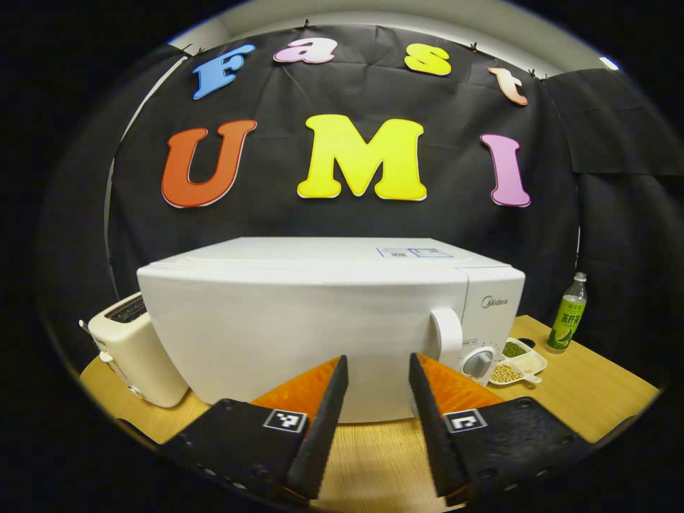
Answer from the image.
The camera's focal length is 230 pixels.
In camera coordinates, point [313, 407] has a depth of 0.081 meters.
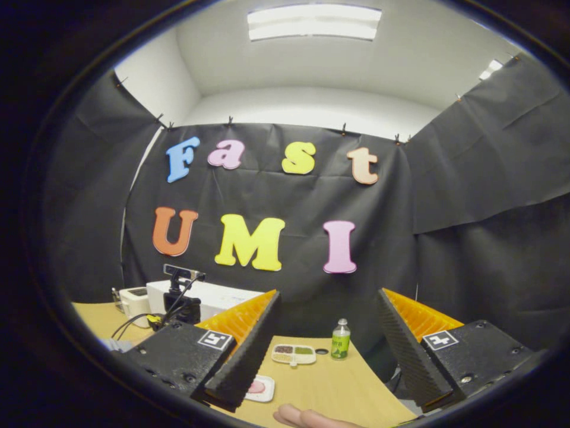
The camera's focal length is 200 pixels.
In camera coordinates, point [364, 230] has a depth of 0.982 meters.
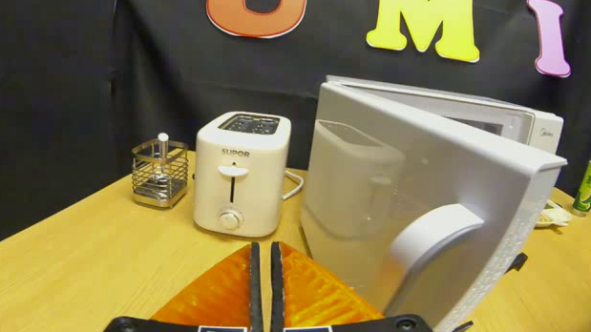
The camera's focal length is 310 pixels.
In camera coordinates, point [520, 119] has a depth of 0.369 meters.
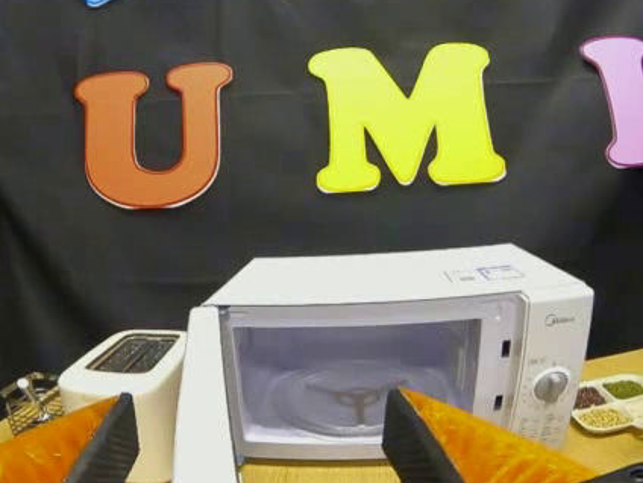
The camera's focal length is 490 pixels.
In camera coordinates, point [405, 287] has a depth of 0.492 meters.
